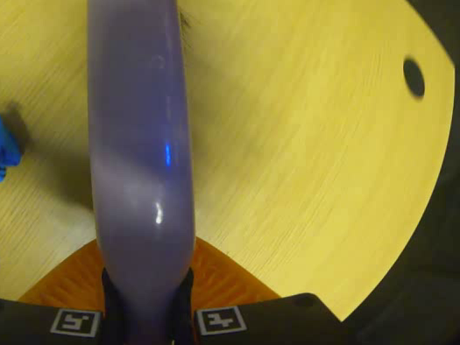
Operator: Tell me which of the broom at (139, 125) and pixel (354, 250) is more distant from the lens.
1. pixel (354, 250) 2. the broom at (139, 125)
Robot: 1
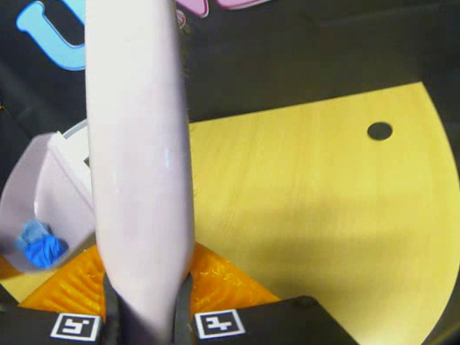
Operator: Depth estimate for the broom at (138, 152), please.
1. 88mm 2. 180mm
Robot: 1
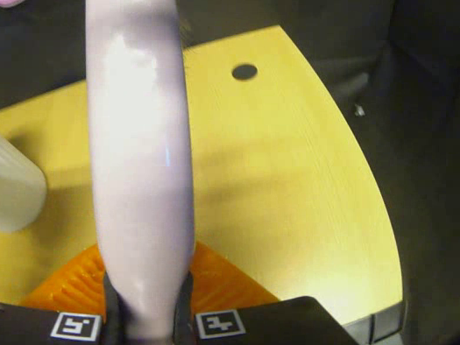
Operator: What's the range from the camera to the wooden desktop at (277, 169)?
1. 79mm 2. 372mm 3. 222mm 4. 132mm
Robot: 2
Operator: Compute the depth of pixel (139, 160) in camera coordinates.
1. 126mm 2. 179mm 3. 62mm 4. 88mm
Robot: 4
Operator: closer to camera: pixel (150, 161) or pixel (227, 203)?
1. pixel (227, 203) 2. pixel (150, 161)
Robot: 2
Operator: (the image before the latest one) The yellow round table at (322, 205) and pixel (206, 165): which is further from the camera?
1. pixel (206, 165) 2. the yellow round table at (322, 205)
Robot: 1
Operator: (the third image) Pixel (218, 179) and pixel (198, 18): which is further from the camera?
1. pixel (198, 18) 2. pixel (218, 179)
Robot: 1
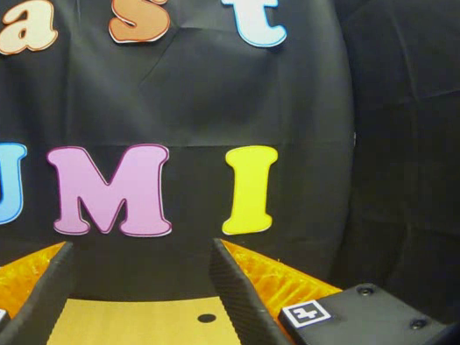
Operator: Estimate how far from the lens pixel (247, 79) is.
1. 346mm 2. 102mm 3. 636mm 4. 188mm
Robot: 3
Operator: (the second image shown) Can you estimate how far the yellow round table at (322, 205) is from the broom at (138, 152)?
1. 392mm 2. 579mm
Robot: 1
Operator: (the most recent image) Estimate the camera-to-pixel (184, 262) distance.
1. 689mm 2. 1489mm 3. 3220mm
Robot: 1
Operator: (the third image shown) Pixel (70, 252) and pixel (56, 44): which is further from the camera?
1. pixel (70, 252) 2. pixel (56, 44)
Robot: 2
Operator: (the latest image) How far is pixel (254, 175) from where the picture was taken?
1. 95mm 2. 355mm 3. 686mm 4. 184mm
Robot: 3
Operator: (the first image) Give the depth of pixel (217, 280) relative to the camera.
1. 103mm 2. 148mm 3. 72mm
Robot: 1
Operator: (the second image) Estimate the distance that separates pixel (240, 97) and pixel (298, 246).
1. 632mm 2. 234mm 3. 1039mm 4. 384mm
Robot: 4
